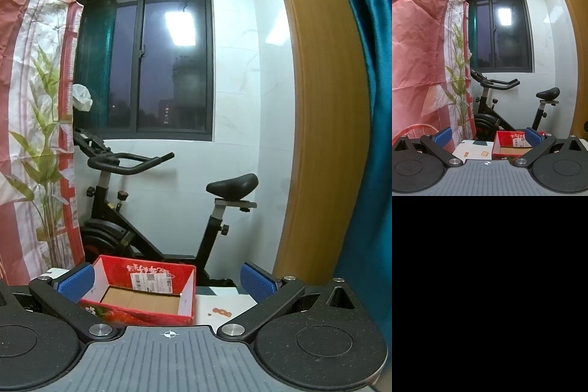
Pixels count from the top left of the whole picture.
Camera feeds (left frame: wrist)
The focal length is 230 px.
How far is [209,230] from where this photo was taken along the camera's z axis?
1.067 m

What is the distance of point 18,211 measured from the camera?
21.44 inches

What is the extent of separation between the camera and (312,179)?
2.215ft

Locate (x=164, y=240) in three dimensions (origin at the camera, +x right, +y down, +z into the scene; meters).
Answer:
(-0.198, 0.283, 1.384)

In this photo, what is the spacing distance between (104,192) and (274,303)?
1.080 meters

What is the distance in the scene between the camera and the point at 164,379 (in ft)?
0.129

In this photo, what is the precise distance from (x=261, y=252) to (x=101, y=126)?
1.289 m

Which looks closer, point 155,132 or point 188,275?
point 188,275

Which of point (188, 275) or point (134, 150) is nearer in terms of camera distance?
point (188, 275)

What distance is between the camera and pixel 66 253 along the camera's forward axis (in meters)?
0.828

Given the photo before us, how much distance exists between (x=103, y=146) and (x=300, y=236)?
0.984 metres

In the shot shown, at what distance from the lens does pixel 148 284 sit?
2.153 feet

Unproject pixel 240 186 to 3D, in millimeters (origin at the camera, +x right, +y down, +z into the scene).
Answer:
(188, -40, 937)

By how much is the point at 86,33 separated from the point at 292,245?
1.976 meters

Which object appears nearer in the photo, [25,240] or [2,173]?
[2,173]

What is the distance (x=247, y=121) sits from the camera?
1.222m

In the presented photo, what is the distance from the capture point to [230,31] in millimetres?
1092
